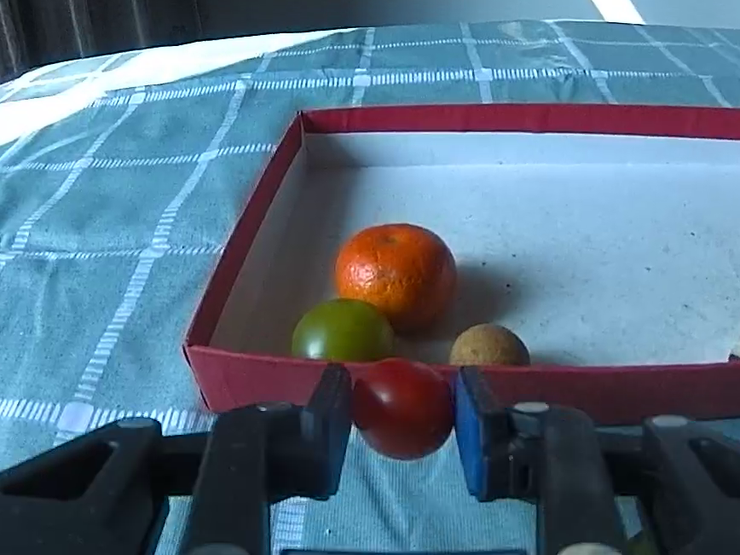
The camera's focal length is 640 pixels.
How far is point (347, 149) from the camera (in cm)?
34.8
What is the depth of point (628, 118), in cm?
33.4
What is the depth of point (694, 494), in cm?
7.1
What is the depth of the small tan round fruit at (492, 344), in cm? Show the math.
Physical span ≈ 2.3 cm
Endpoints: (453, 344), (523, 344)
Span in pixels = 523 - 453 = 70 px
Distance from the camera = focal length × physical span / span in pixels = 640 × 2.3 / 70 = 21.0 cm
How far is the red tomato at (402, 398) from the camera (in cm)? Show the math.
Physical span ≈ 2.2 cm
Endpoints: (402, 359), (402, 459)
Span in pixels = 459 - 359 = 100 px
Distance from the camera = focal length × physical span / span in pixels = 640 × 2.2 / 100 = 14.1 cm
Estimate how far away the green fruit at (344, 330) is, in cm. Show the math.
Physical span ≈ 3.2 cm
Endpoints: (294, 330), (391, 330)
Span in pixels = 391 - 294 = 97 px
Distance from the camera = focal length × physical span / span in pixels = 640 × 3.2 / 97 = 21.1 cm
